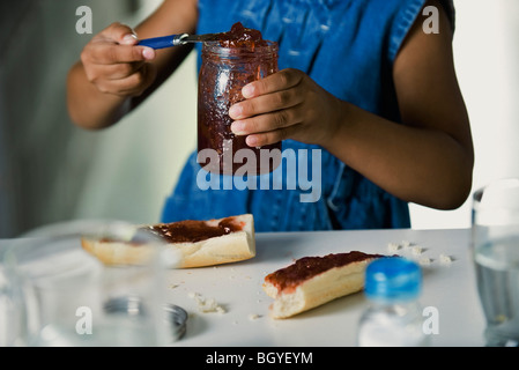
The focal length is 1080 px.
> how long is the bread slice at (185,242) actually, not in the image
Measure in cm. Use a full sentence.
Measured along its longest side, the bread slice at (185,242) is about 16.0 centimetres.
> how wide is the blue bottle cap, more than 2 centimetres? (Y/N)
Y
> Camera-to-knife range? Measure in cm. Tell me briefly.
The knife lies at roughly 107.9 centimetres from the camera.
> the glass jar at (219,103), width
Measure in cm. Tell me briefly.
The width of the glass jar at (219,103) is 8.4 centimetres.
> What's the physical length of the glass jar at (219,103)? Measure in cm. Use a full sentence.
The estimate for the length of the glass jar at (219,103) is 11.9 centimetres.
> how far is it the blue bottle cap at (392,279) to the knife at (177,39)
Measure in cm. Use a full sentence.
From the blue bottle cap at (392,279) to the knife at (177,39) it is 43.7 centimetres.
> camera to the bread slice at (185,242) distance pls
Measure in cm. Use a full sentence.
The camera sees the bread slice at (185,242) at a depth of 102.3 centimetres.
